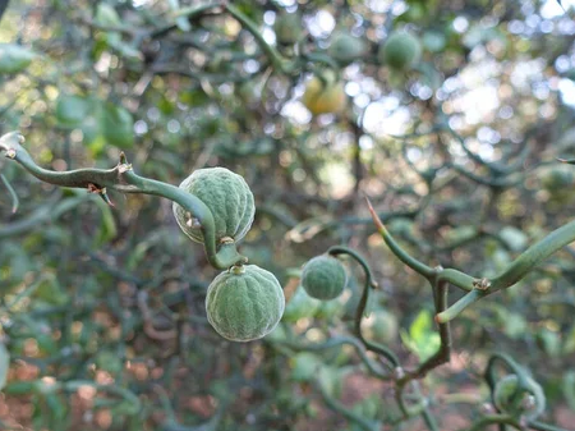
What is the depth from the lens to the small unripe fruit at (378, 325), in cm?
59.3
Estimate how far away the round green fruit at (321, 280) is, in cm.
33.7
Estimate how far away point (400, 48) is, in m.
0.56
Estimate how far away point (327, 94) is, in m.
0.58
